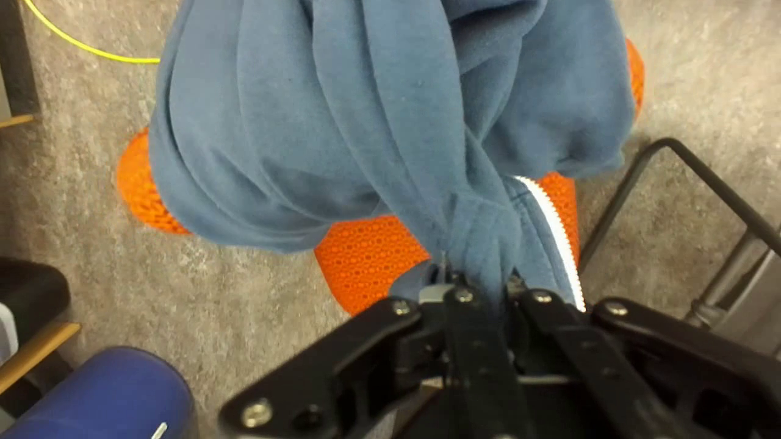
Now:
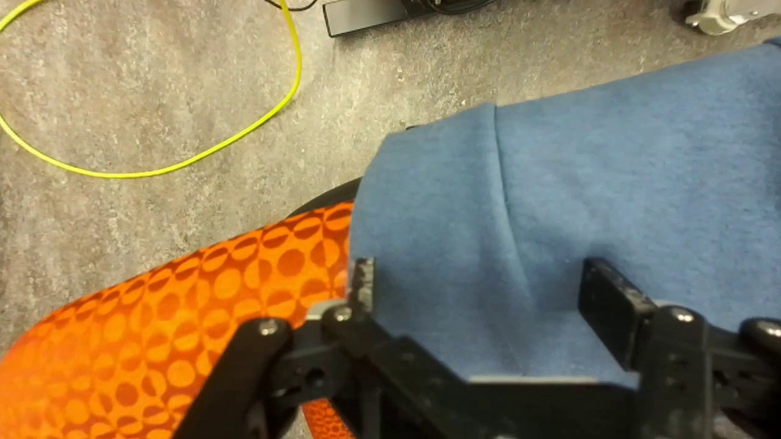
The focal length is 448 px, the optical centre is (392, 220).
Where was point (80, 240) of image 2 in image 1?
[115, 120]
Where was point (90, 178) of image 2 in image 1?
[118, 63]
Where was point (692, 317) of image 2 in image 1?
on the gripper
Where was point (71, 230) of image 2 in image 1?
[106, 111]
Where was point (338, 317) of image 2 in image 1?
on the gripper
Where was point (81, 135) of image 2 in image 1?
[106, 20]
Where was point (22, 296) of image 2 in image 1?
[70, 170]
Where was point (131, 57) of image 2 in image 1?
out of view
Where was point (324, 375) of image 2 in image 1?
on the gripper
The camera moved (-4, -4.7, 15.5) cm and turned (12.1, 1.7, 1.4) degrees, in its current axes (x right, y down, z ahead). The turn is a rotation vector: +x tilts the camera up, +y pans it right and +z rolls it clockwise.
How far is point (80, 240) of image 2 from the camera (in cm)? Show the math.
Match in image 1: (115, 120)
Lens distortion: small
With the camera's turn undone = (115, 120) rotated by (-12.1, -1.7, -1.4) degrees = (102, 222)
Disparity in x = 102 - 80 = 22 px
Pixels from centre = 102 - 392 = -290 px
Depth = (focal length × move right - pixels from centre × move ahead) / disparity = (448 × (-4) - (-290) × 15.5) / 22 = (-1792 - (-4495)) / 22 = 2703 / 22 = 122.9 cm
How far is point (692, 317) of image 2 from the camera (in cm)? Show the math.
Match in image 1: it moves with the camera, so can't triangulate
Depth ≈ 11.7 cm
